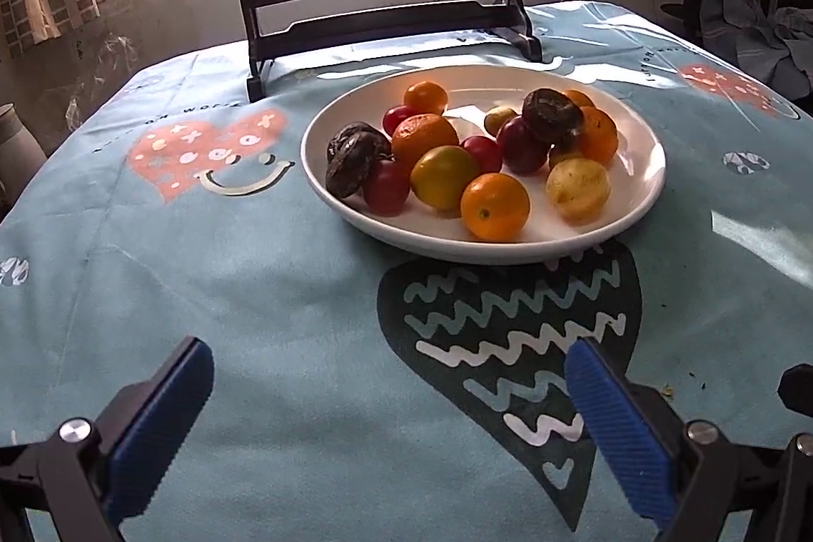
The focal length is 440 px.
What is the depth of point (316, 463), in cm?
15.9
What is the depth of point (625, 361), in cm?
18.1
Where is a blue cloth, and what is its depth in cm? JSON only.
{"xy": [370, 485], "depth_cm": 15.1}
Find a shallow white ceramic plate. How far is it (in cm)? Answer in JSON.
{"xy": [477, 88], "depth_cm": 39.2}
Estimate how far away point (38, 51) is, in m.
0.927
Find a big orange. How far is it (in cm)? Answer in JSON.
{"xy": [496, 204], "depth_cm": 22.4}
